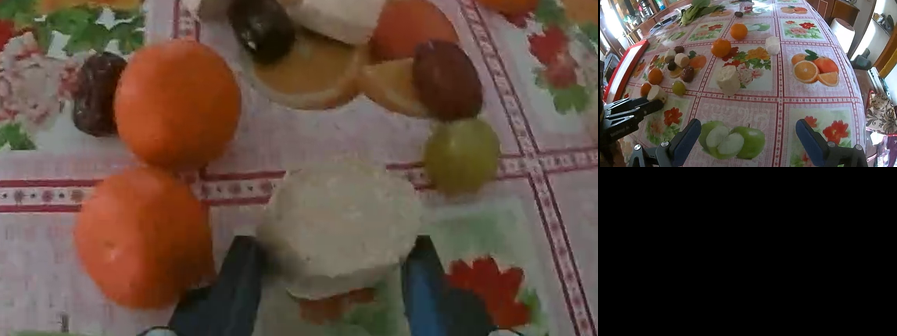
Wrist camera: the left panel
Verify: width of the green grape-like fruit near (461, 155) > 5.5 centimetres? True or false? False.
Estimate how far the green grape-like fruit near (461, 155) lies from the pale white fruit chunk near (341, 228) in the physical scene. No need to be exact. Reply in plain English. Straight-line distance, the pale white fruit chunk near (341, 228) to the green grape-like fruit near (461, 155): 5 centimetres.
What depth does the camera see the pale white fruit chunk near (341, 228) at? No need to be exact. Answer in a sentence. The camera is separated from the pale white fruit chunk near (341, 228) by 11 centimetres.
